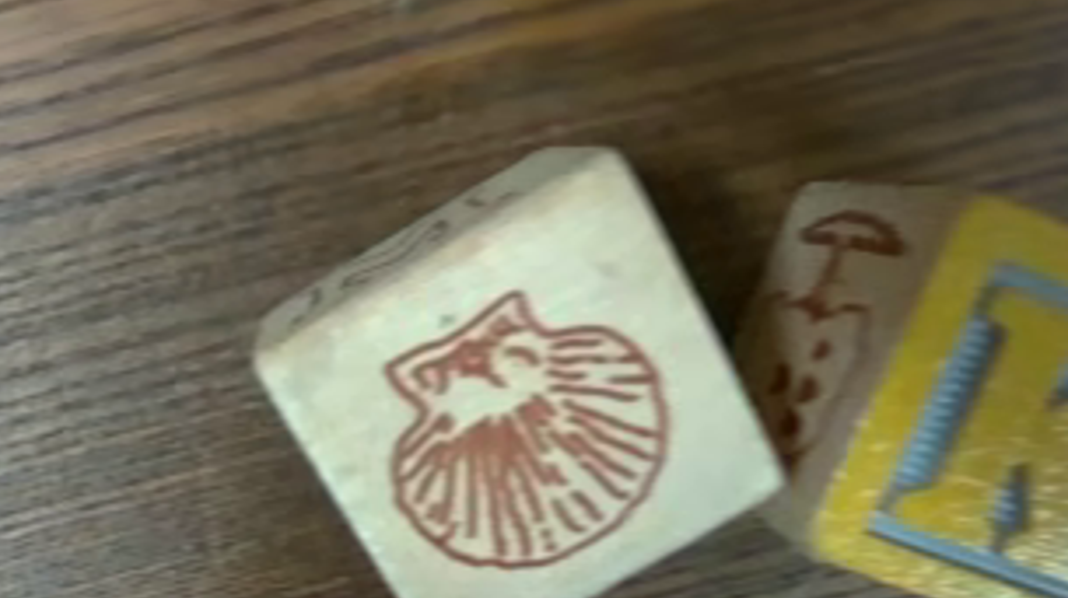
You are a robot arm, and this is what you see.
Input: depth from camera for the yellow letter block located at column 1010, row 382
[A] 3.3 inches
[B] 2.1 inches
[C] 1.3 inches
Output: [A]
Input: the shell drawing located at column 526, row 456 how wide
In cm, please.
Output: 2.1 centimeters.
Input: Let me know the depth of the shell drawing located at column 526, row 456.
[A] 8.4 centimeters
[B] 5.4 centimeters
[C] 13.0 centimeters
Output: [A]
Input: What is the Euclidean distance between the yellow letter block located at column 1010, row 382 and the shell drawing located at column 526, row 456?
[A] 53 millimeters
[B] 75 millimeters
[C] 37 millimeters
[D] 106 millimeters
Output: [C]
